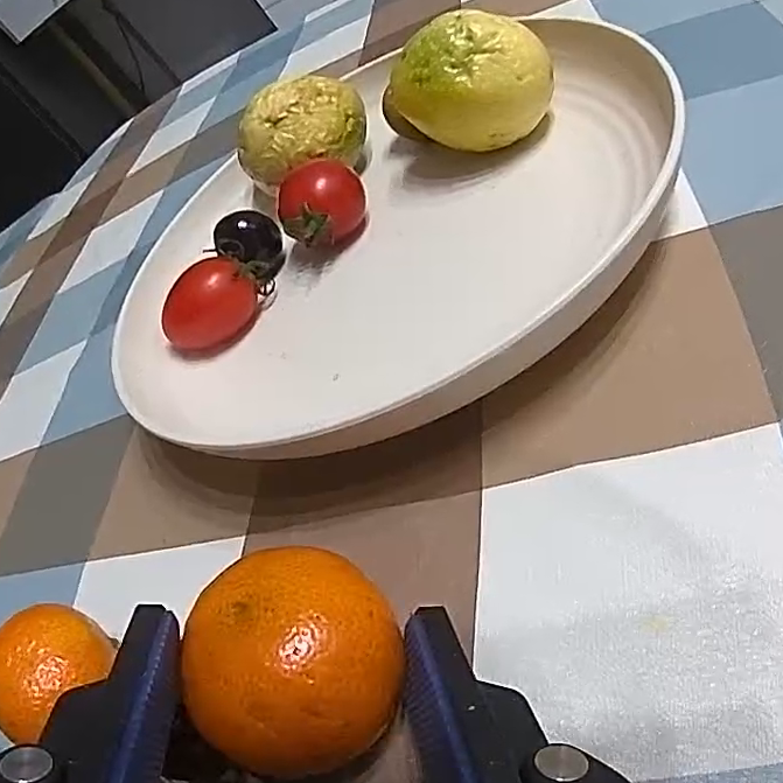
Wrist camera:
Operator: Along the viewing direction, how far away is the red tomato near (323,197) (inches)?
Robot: approximately 9 in
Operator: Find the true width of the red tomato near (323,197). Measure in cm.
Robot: approximately 3 cm
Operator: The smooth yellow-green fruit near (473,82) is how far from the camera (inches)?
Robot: approximately 8 in
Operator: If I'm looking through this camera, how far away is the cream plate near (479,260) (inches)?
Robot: approximately 8 in
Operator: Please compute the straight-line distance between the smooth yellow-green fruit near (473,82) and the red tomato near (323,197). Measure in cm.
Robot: approximately 7 cm
